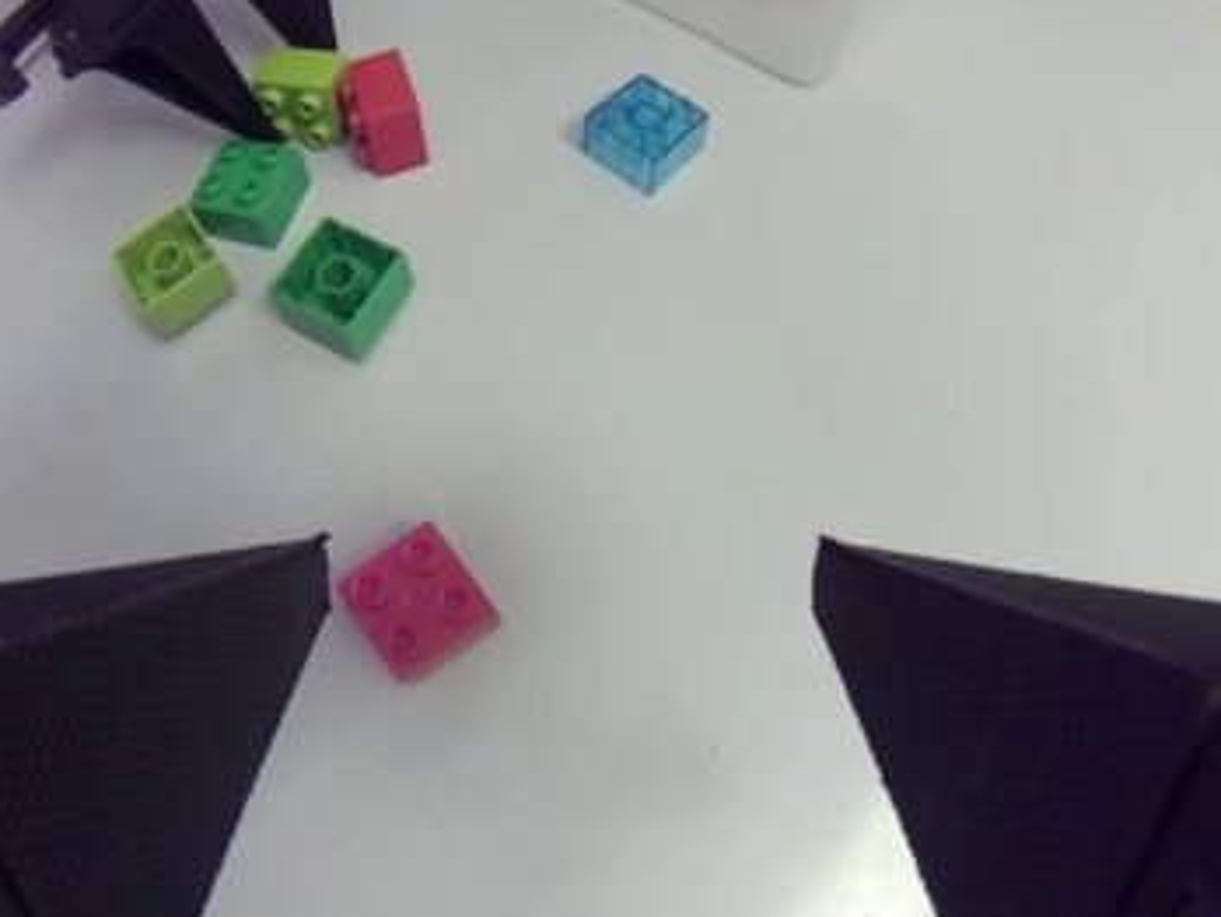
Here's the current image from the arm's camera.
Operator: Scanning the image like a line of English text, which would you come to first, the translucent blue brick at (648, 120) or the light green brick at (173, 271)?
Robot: the light green brick
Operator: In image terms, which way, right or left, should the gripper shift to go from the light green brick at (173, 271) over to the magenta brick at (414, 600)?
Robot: right
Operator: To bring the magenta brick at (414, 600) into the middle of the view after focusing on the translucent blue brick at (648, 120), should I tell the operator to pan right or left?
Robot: left
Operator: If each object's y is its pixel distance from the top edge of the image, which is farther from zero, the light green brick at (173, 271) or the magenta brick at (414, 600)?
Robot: the magenta brick
